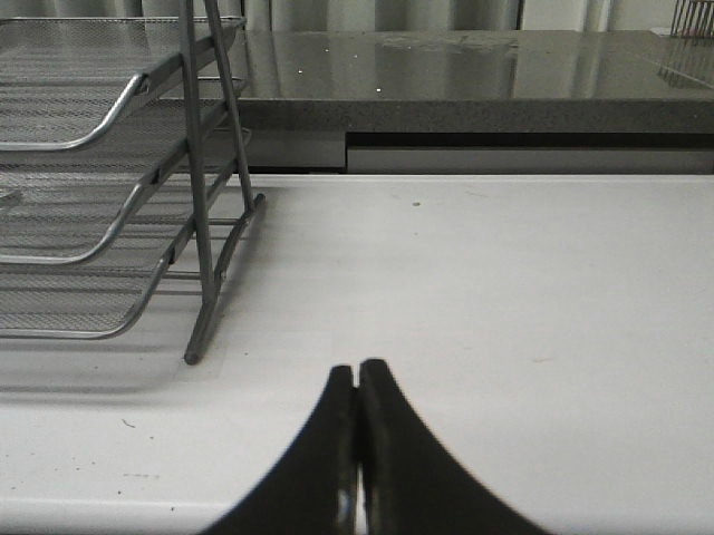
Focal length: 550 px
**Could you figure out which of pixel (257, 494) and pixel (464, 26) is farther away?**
pixel (464, 26)

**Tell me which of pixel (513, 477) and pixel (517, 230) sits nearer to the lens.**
pixel (513, 477)

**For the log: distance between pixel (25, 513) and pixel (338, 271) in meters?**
0.285 m

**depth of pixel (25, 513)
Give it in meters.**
0.291 m

